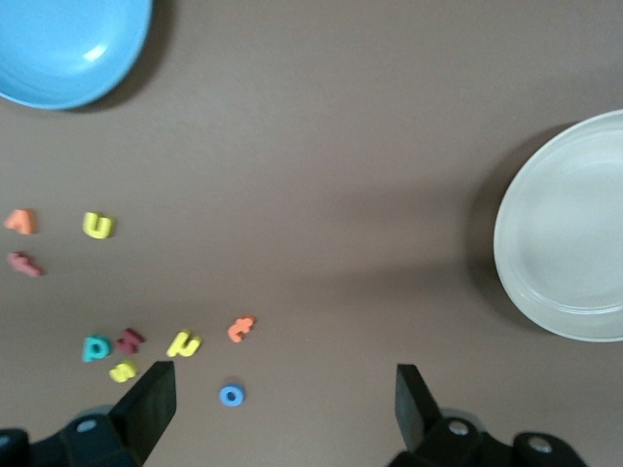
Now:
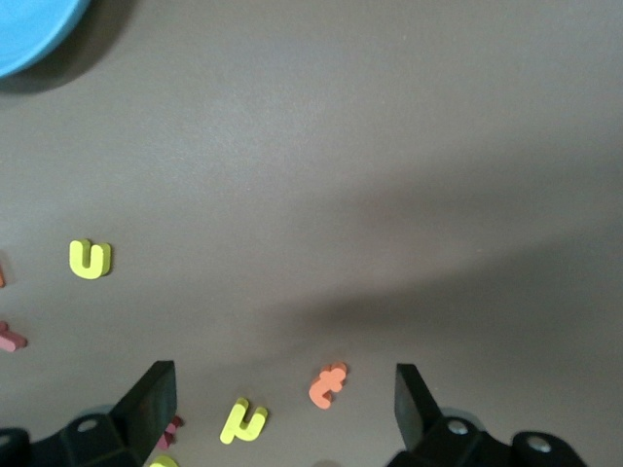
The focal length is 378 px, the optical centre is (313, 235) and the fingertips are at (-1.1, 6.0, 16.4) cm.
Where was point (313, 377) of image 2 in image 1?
[231, 322]
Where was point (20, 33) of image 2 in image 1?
[88, 80]
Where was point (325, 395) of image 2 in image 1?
[238, 334]
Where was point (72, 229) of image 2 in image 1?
[90, 204]
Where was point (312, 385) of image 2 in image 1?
[230, 327]
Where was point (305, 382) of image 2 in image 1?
[226, 324]
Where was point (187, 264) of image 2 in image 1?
[165, 238]
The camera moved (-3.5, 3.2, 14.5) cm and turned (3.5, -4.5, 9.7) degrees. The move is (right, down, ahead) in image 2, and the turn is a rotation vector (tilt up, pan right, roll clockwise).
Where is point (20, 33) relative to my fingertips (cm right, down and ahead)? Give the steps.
Same point in image 1: (88, 80)
Lens distortion: small
Corrected for the turn = (88, 80) rotated by (-3.5, 4.5, -9.7) degrees = (111, 147)
Parallax in y = 147 − 33 = 114 px
Pixels from centre = 147 − 235 = -88 px
Depth = (focal length × move down − pixels from centre × move ahead) / parallax = (378 × 3.2 − (-88) × 14.5) / 114 = (1209.6 − (-1276)) / 114 = 2485.6 / 114 = 21.8 cm
Right of the camera ≈ -17.1 cm
Down from the camera ≈ -11.7 cm
Offset = (right, down, depth) − fingertips = (-17.1, -11.7, 21.8) − (-1.1, 6.0, 16.4) = (-16.0, -17.7, 5.4) cm
Between the fingers? no
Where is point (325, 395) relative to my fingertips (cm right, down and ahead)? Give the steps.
Same point in image 1: (238, 334)
Lens distortion: small
Corrected for the turn = (238, 334) rotated by (-3.5, 4.5, -9.7) degrees = (287, 367)
Parallax in x = 287 − 325 = -38 px
Pixels from centre = 287 − 313 = -26 px
Depth = (focal length × move right − pixels from centre × move ahead) / parallax = (378 × (-3.5) − (-26) × 14.5) / (-38) = (-1323 − (-377)) / (-38) = -946 / (-38) = 24.9 cm
Right of the camera = (x − centre x) × depth / focal length = (325 − 313) × 24.9 / 378 = 0.8 cm
Down from the camera = (y − centre y) × depth / focal length = (395 − 235) × 24.9 / 378 = 10.5 cm
Offset = (right, down, depth) − fingertips = (0.8, 10.5, 24.9) − (-1.1, 6.0, 16.4) = (1.9, 4.5, 8.5) cm
Between the fingers? no
